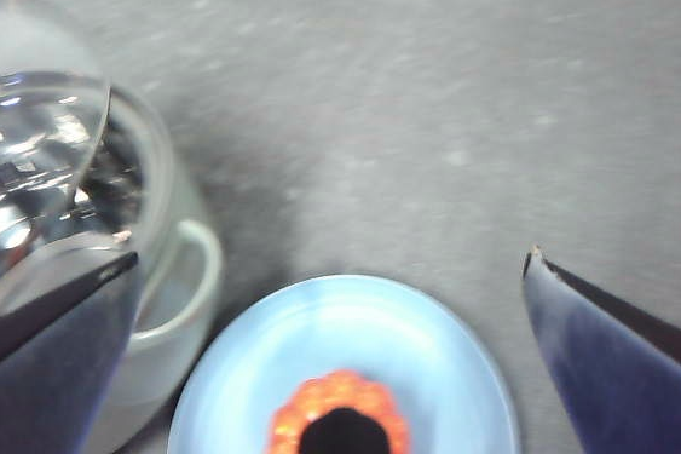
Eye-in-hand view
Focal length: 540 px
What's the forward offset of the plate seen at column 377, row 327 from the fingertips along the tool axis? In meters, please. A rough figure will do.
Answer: 0.19 meters.
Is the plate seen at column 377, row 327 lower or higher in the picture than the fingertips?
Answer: Lower.
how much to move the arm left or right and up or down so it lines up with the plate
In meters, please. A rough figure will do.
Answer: Right by 0.03 meters, then down by 0.17 meters.
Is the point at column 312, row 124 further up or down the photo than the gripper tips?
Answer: Up.
